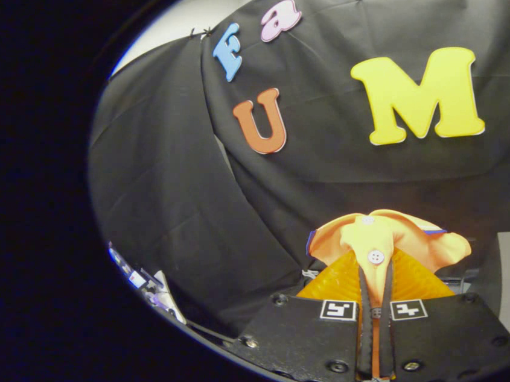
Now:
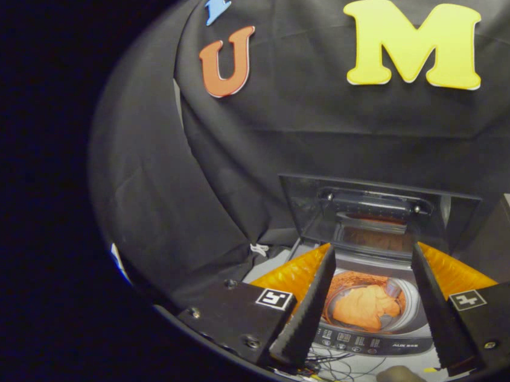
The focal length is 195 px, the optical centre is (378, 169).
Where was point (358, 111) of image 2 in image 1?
[385, 164]
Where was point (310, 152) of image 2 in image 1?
[351, 197]
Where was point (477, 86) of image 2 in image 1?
[482, 130]
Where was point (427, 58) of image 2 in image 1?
[433, 113]
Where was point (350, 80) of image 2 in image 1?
[373, 141]
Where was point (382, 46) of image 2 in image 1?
[393, 108]
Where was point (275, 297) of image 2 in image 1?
[339, 308]
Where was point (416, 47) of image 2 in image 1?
[422, 105]
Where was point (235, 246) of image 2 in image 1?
[288, 272]
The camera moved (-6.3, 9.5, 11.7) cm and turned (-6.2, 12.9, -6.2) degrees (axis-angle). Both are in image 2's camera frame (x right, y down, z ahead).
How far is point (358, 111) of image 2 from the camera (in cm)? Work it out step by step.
Same point in image 1: (385, 164)
Lens distortion: too large to triangulate
Depth by eye ~ 53.8 cm
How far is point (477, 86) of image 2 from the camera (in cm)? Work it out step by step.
Same point in image 1: (482, 130)
Lens distortion: too large to triangulate
Depth by eye ~ 44.6 cm
